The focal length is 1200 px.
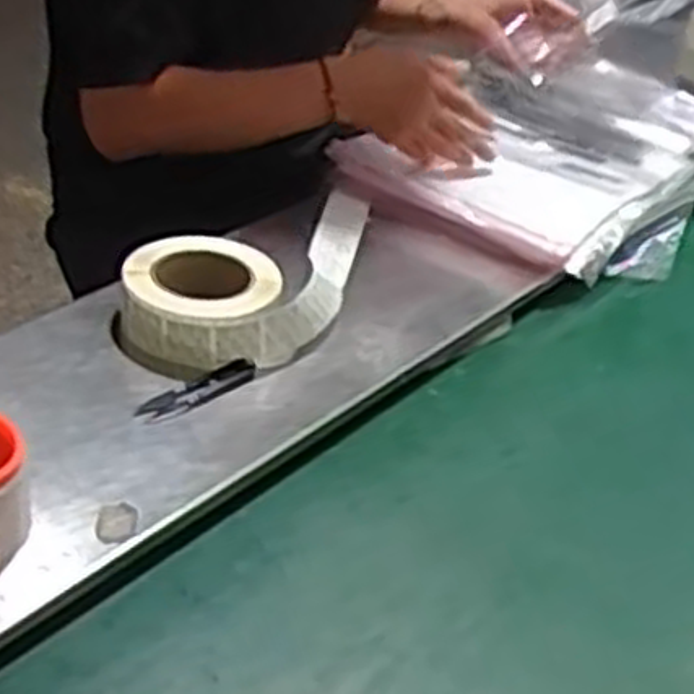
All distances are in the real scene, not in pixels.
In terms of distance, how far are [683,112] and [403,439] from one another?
660 mm

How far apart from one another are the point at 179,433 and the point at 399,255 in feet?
1.191

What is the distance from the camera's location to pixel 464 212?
1.158m

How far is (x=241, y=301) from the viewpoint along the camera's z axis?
3.011 feet

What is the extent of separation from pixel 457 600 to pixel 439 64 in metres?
0.598

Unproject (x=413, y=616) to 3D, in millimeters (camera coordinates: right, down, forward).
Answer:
(42, 169, 744)

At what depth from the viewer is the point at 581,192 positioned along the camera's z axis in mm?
1182

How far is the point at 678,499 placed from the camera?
2.841ft

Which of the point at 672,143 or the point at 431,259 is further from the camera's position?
the point at 672,143

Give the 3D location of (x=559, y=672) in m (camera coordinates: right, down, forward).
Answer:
(0.128, 0.196, 0.716)

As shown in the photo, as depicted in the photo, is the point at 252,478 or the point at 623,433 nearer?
the point at 252,478

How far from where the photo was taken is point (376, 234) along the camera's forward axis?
1.154 meters

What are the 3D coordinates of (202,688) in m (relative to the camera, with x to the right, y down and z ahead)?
(-0.084, 0.197, 0.682)

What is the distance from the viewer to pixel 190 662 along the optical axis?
2.295 feet

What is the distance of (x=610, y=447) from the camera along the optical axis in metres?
0.910

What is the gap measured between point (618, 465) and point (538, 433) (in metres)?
0.065

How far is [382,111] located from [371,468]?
448 mm

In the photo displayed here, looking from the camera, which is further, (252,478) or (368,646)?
(252,478)

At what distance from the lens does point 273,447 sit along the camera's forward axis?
0.841m

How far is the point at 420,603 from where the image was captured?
2.476ft

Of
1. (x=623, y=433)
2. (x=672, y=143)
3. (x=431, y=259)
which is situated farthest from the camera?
(x=672, y=143)

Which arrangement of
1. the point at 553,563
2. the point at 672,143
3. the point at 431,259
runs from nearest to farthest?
the point at 553,563 < the point at 431,259 < the point at 672,143

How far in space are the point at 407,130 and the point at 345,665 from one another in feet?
2.096
